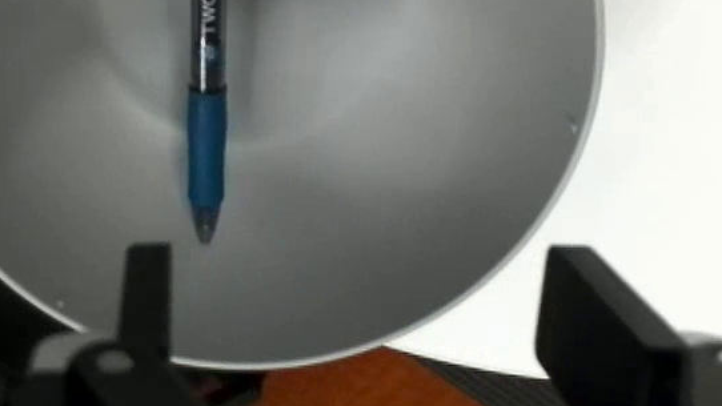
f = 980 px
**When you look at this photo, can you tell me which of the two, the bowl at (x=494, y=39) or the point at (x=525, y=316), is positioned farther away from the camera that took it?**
The point at (x=525, y=316)

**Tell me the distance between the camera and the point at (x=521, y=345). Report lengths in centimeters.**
38 centimetres

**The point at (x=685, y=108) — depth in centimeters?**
34 centimetres

